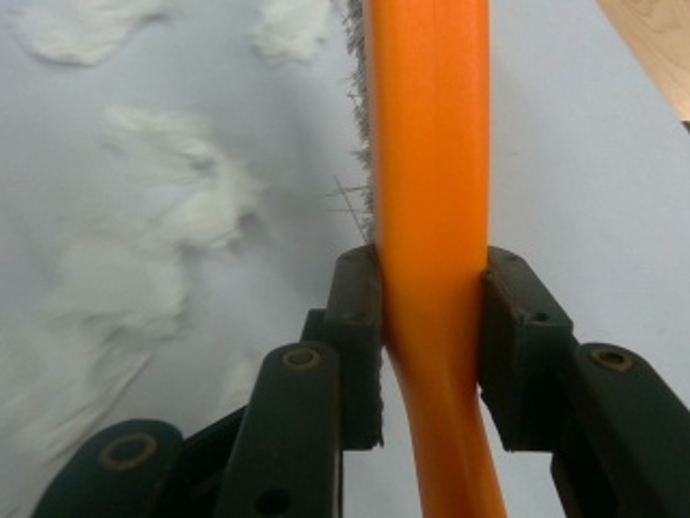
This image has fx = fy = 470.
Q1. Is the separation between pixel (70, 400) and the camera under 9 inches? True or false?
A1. true

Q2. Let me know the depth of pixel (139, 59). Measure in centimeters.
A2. Maybe 20.8 centimeters.

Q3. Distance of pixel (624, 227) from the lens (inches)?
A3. Close to 8.8 inches.

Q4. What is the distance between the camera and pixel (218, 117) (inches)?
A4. Around 8.1 inches.

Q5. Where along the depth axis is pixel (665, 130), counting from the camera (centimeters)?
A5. Roughly 23.8 centimeters.

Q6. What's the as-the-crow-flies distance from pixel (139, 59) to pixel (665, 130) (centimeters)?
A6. About 26.3 centimeters.

